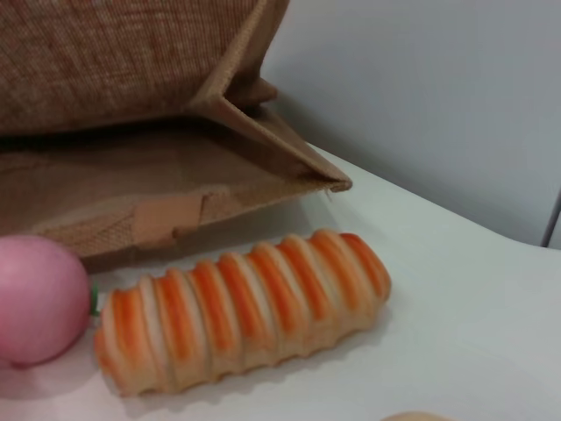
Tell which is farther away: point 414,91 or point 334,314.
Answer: point 414,91
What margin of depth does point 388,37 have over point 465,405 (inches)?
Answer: approximately 8 in
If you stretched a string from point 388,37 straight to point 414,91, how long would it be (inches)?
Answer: approximately 2 in
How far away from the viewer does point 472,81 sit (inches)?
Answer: approximately 17 in
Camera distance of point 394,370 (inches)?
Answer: approximately 12 in
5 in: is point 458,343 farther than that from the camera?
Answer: yes
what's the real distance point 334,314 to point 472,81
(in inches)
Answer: approximately 9 in
